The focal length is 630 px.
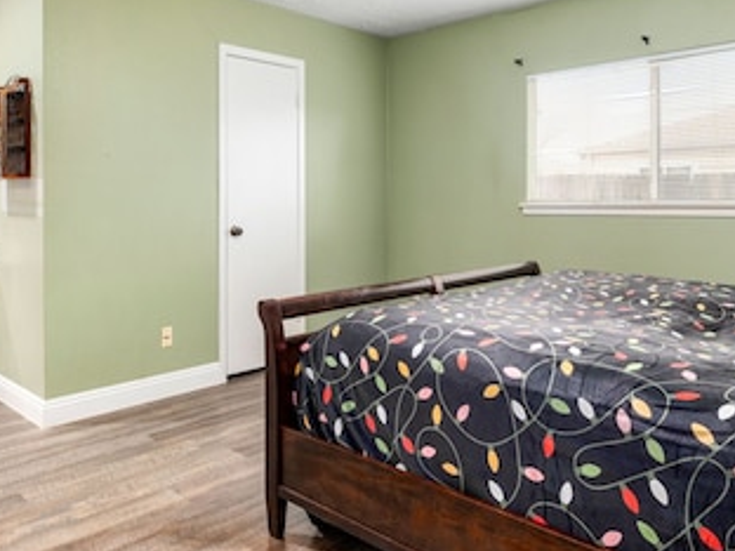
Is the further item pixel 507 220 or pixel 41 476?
pixel 507 220

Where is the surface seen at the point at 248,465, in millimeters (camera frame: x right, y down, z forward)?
(-533, 809, 2795)

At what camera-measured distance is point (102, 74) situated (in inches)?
125

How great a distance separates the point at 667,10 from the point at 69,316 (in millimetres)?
3659

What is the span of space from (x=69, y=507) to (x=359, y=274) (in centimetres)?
287

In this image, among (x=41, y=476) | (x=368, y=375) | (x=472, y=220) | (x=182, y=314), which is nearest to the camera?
(x=368, y=375)

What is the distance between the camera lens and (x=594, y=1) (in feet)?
12.5

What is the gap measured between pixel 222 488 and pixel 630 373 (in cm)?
171

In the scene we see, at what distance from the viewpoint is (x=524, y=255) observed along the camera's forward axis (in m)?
4.28

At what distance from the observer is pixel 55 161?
302 centimetres

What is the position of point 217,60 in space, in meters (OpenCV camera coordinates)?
(-0.94, -1.35, 3.73)

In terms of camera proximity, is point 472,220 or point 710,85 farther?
point 472,220

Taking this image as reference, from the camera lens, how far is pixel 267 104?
13.3ft

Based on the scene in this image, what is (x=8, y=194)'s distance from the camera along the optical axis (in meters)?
3.30

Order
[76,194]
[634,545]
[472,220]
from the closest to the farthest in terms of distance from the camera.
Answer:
[634,545]
[76,194]
[472,220]

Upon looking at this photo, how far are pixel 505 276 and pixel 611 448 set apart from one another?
1699mm

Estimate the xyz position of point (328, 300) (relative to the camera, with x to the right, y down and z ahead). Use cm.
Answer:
(-15, 8, 225)

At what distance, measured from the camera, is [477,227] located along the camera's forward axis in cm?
445

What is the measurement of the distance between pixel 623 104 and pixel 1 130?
3.52 metres

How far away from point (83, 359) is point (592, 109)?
329 cm

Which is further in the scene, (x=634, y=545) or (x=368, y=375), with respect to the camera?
(x=368, y=375)

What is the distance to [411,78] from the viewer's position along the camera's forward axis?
4.75 metres

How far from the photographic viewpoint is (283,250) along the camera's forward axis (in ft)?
14.1
